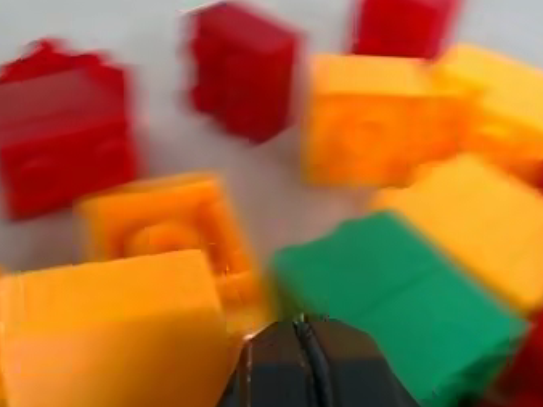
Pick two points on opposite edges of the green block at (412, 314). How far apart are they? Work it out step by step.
Real size ≈ 4.4 cm
Opposite edges: (312, 242), (495, 375)
Size in the image = sqrt((495 - 312)^2 + (375 - 242)^2) = 226 px
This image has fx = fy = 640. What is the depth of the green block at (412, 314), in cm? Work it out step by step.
Depth = focal length * real size / size in the image = 640 * 4.4 / 226 = 12.5 cm
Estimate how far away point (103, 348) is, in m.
0.094
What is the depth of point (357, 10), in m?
0.219
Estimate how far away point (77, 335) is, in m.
0.093
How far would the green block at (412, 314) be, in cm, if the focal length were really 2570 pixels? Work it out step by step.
Depth = focal length * real size / size in the image = 2570 * 4.4 / 226 = 50.0 cm
